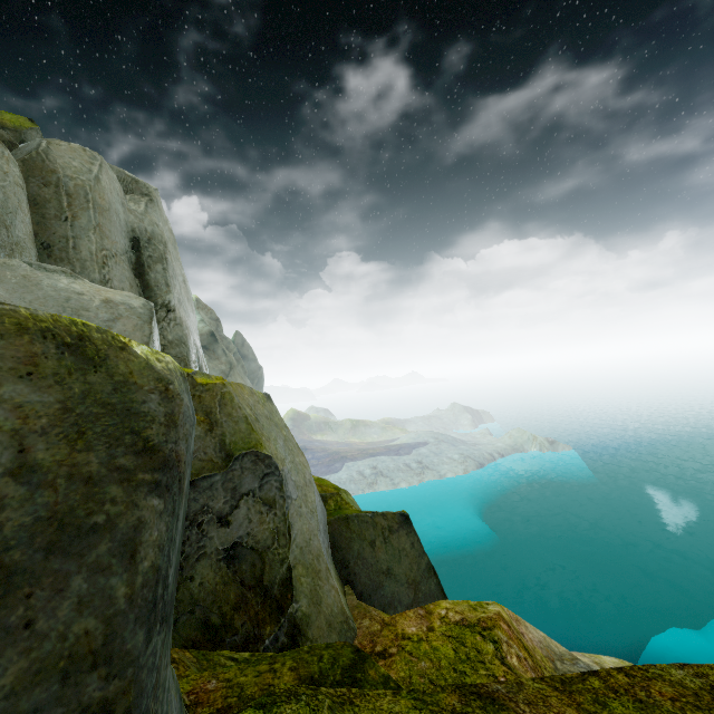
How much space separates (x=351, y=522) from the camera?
463 inches

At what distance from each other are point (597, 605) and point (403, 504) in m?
22.2

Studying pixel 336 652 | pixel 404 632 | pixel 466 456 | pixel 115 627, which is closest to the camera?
pixel 115 627

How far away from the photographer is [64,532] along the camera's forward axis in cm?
78

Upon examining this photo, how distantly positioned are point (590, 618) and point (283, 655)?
45.8 meters

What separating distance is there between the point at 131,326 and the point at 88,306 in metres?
0.54

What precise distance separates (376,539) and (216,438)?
6.62 m

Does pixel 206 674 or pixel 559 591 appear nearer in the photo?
pixel 206 674

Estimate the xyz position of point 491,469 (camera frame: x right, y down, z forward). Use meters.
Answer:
(21.63, 18.04, 57.44)

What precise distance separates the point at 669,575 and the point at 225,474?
5412cm

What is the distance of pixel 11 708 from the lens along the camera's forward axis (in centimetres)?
63

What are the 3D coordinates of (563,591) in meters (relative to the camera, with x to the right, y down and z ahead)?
(22.50, 25.53, 38.81)

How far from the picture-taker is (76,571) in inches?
29.9

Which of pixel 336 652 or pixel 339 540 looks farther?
pixel 339 540

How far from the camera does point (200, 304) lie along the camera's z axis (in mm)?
62938

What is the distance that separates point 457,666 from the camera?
7191 millimetres

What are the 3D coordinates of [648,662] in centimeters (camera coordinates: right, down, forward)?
(1720, 1799, 2105)

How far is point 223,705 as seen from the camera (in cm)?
253

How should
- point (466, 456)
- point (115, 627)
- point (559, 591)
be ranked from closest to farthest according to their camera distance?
point (115, 627) → point (559, 591) → point (466, 456)

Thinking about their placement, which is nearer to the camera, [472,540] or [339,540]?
[339,540]

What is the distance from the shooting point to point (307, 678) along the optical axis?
9.06 feet

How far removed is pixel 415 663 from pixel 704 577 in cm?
5157

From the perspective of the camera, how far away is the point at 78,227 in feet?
29.2
